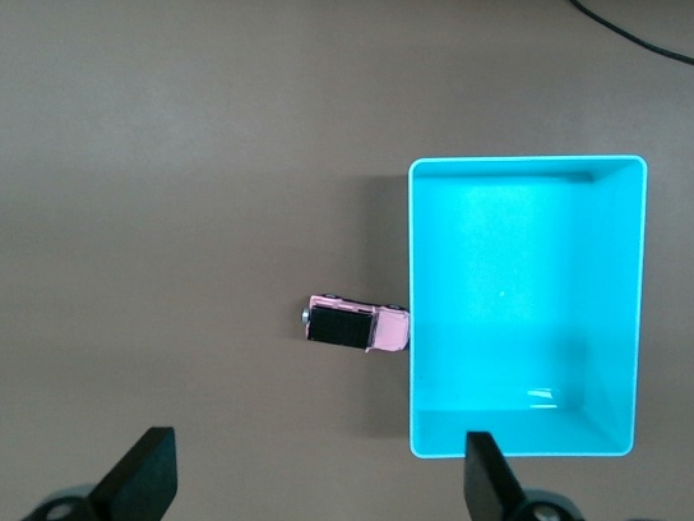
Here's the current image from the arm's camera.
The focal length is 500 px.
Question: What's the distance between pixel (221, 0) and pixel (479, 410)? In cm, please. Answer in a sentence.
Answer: Measured in 3D, the distance from pixel (221, 0) to pixel (479, 410) is 59.7 centimetres.

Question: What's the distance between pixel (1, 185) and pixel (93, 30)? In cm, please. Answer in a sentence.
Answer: Measured in 3D, the distance from pixel (1, 185) to pixel (93, 30) is 22.7 centimetres.

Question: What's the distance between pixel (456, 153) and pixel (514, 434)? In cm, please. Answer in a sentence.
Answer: Measured in 3D, the distance from pixel (456, 153) to pixel (514, 434) is 33.9 centimetres.

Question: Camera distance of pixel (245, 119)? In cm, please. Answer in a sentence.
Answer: The distance between the camera and pixel (245, 119) comes out to 60.4 centimetres.

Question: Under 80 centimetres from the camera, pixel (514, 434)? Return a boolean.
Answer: true

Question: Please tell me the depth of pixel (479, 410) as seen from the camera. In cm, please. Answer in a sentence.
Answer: The camera is separated from pixel (479, 410) by 62.6 centimetres.

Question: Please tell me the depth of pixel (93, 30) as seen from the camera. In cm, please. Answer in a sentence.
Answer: Pixel (93, 30) appears at a camera distance of 60.1 centimetres.

